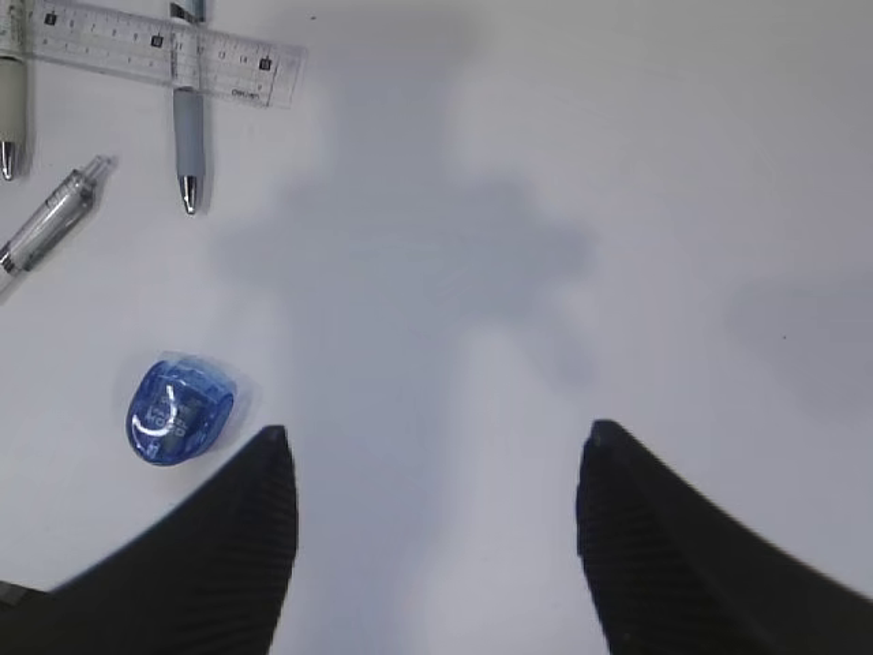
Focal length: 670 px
need width of the blue pencil sharpener
Answer in a sentence.
=> The real width of the blue pencil sharpener is roughly 1.5 inches.
From this vantage point, how far off is the blue pencil sharpener? Answer in a sentence.
=> The camera is separated from the blue pencil sharpener by 11.1 inches.
